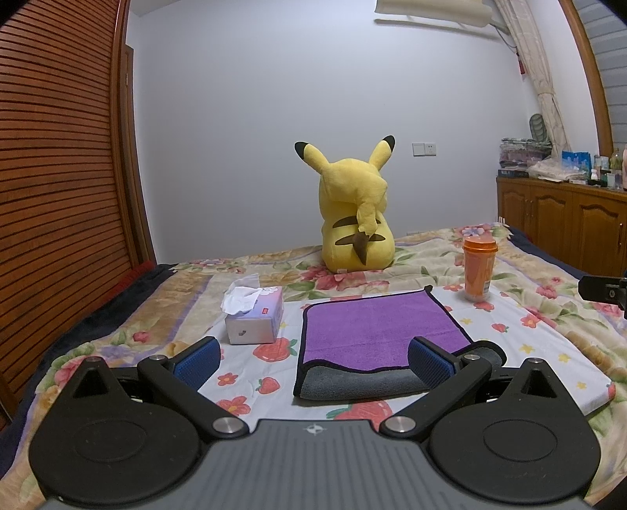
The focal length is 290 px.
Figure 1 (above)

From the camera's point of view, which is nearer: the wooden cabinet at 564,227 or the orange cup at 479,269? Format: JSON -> {"result": "orange cup"}
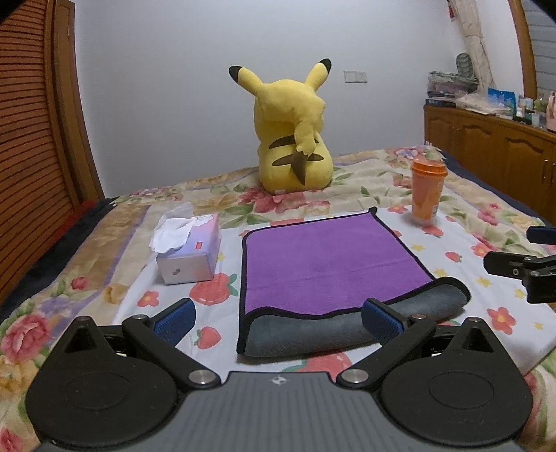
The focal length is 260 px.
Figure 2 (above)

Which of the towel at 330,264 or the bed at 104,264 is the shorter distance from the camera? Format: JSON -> {"result": "towel"}
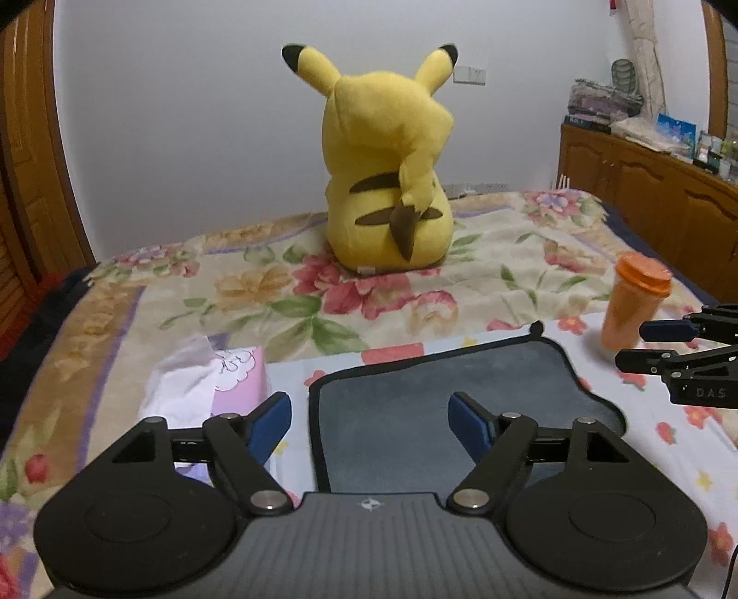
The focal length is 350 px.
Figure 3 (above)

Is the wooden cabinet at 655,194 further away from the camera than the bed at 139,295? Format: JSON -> {"result": true}
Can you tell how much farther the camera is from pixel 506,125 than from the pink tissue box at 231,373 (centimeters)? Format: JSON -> {"result_cm": 114.4}
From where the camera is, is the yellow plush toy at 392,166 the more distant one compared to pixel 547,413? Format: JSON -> {"result": true}
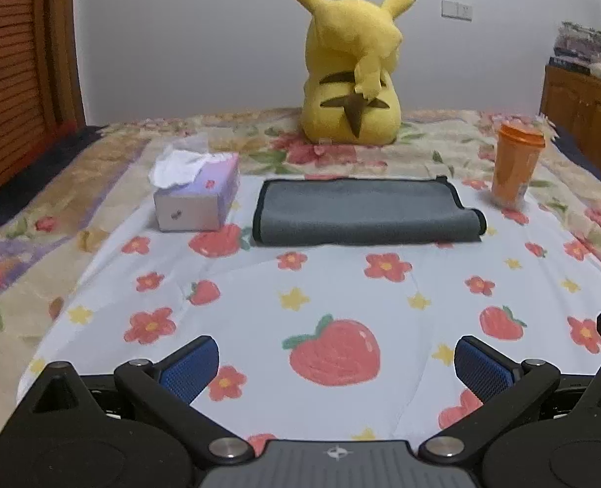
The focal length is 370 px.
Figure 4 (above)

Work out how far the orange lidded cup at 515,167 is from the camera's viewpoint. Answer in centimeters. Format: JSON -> {"result_cm": 48.8}
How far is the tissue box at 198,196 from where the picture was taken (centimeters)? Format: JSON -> {"result_cm": 45.0}
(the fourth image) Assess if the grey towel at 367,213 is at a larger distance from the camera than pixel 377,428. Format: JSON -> {"result": true}
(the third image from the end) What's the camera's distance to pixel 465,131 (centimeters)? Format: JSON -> {"result_cm": 126.3}
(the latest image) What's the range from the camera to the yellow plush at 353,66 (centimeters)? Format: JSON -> {"result_cm": 73.3}
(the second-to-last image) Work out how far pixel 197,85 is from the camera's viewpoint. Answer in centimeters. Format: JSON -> {"result_cm": 105.9}
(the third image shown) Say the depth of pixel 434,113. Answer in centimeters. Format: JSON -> {"result_cm": 46.0}
